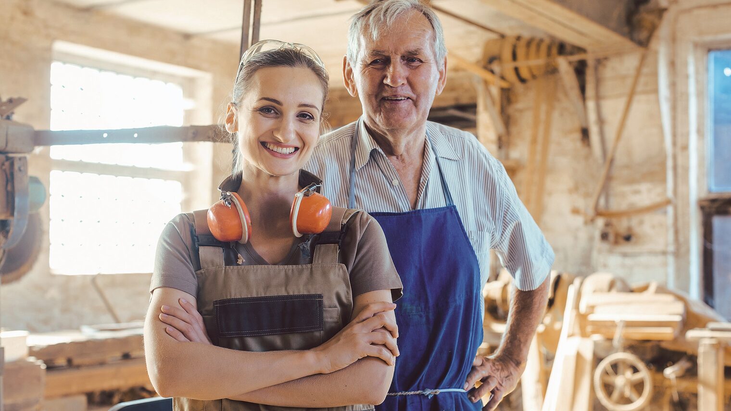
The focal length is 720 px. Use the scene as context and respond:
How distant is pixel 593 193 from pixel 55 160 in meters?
5.54

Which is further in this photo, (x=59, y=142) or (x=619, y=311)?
(x=619, y=311)

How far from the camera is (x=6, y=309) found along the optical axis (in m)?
6.69

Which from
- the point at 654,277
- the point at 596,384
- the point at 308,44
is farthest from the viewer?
the point at 308,44

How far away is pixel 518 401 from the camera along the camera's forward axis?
22.2ft

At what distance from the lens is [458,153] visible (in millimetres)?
2268

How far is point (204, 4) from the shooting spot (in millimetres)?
7234

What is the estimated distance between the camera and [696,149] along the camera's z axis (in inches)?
268

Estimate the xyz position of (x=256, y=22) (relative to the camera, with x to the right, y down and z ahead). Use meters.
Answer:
(-0.34, -0.57, 2.24)

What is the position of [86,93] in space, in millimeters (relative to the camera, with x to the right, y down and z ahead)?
(-3005, -1213, 7730)

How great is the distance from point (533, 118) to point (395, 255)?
6.13 m

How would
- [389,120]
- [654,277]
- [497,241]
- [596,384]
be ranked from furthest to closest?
[654,277] → [596,384] → [497,241] → [389,120]

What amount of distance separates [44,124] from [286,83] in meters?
6.14

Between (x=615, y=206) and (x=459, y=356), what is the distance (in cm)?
581

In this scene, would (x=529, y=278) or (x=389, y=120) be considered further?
(x=529, y=278)

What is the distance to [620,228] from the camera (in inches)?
284

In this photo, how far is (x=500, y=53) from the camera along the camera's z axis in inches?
299

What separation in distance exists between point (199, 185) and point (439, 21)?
6959 mm

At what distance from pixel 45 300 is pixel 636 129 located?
6.07 metres

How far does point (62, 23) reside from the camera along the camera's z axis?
723 centimetres

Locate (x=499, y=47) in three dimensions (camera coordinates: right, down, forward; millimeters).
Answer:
(1422, -1674, 7609)

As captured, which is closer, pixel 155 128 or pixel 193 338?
pixel 193 338

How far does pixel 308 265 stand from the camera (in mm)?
1524
